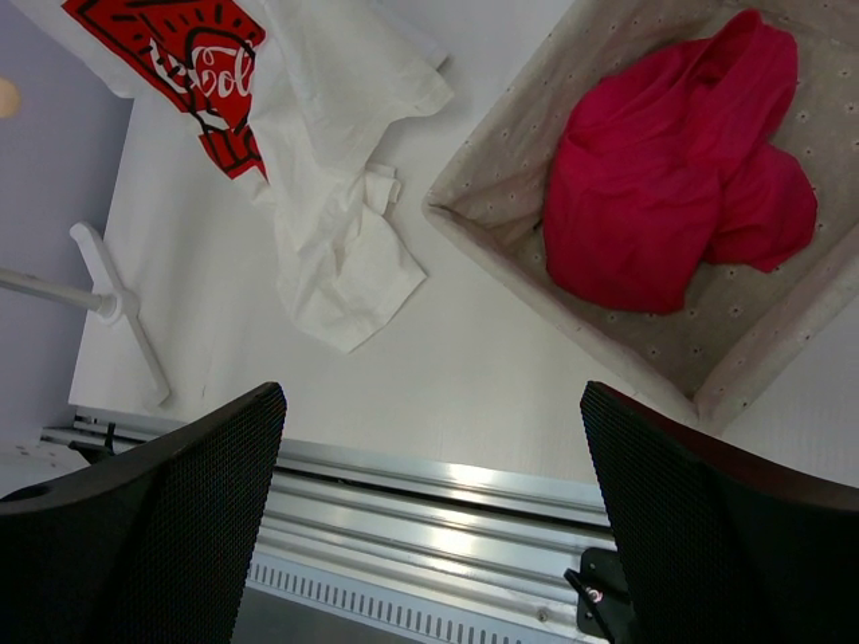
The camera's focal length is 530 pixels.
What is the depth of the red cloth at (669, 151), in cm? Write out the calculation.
True span ≈ 18.0 cm
Opposite edges: (633, 65), (716, 262)
Span in the image = sqrt((716 - 633)^2 + (262 - 65)^2) = 214 px
Distance from the camera = focal length * true span / span in the image = 530 * 18.0 / 214 = 44.6 cm
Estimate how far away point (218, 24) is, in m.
0.518
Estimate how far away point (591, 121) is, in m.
0.431
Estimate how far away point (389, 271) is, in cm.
58.7
